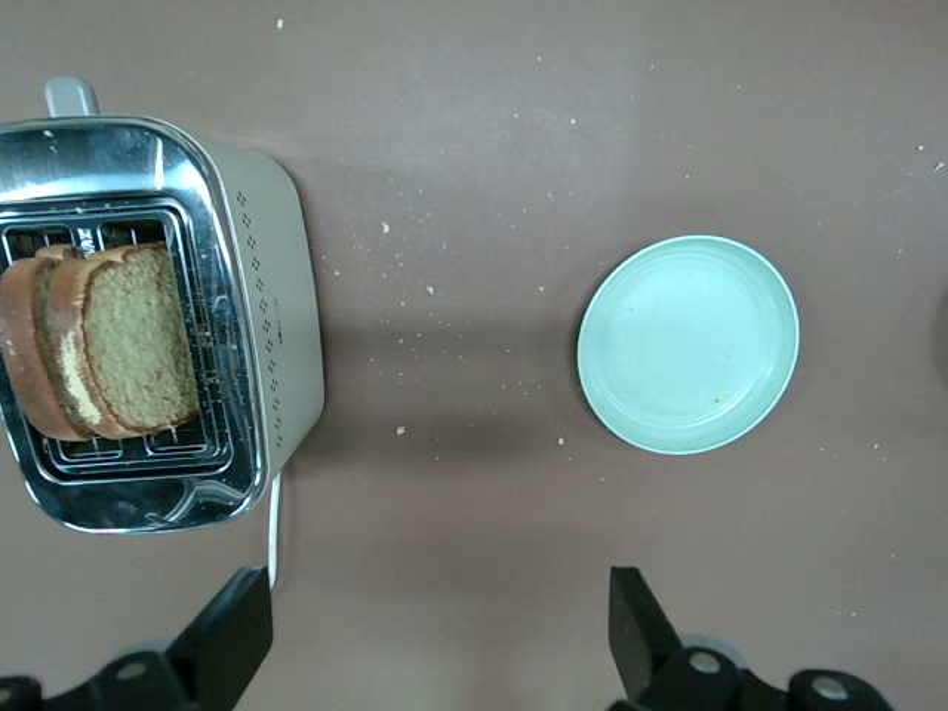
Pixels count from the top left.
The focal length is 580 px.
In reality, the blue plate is 200 millimetres wide.
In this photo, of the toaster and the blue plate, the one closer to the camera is the toaster.
